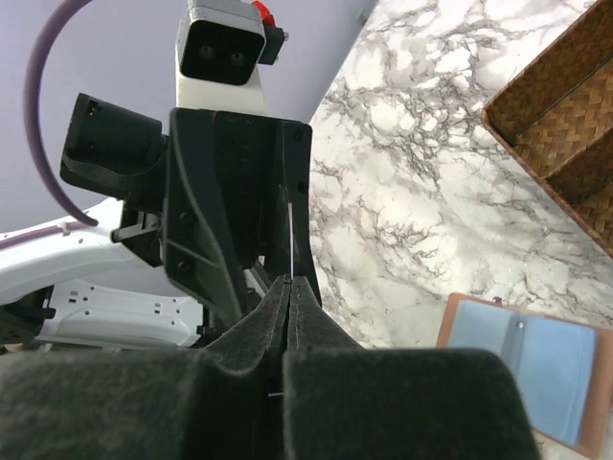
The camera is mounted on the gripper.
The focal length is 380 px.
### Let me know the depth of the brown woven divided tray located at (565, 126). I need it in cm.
The range from the camera to the brown woven divided tray located at (565, 126) is 39.5 centimetres.

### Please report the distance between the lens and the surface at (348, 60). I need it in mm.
The camera is separated from the surface at (348, 60) by 740 millimetres.

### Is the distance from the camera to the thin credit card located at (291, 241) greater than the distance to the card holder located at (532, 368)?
nope

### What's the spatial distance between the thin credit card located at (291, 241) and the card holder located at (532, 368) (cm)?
The actual distance between the thin credit card located at (291, 241) and the card holder located at (532, 368) is close to 27.6 centimetres.

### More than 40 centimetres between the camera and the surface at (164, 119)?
yep

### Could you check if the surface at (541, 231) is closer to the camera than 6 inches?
nope

